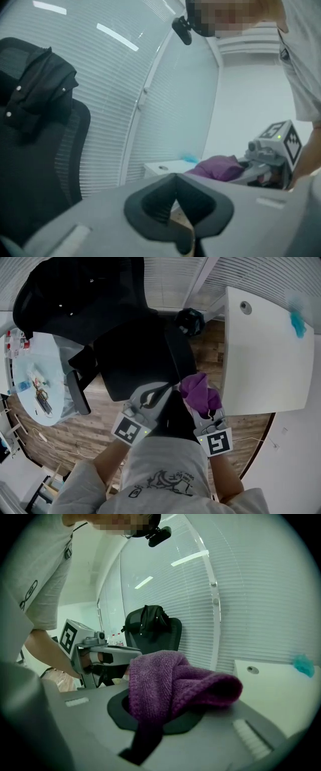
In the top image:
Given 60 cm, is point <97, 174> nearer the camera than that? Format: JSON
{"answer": true}
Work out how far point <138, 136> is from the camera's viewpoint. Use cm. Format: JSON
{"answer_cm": 54.8}
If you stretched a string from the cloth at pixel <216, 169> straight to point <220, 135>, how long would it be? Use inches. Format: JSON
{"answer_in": 52.7}
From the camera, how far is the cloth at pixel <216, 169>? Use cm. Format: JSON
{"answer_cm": 11.7}
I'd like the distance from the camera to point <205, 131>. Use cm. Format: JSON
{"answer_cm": 117.3}
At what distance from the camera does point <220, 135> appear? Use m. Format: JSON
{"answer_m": 1.179}
